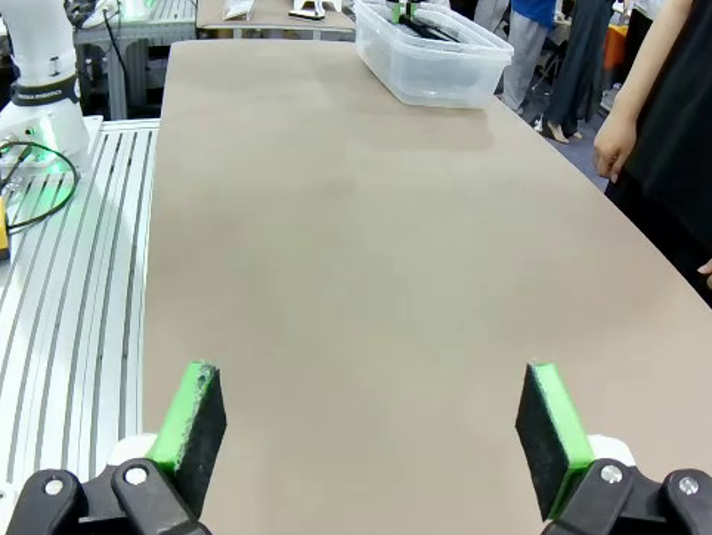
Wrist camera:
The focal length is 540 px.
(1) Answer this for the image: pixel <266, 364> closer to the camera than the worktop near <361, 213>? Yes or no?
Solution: yes
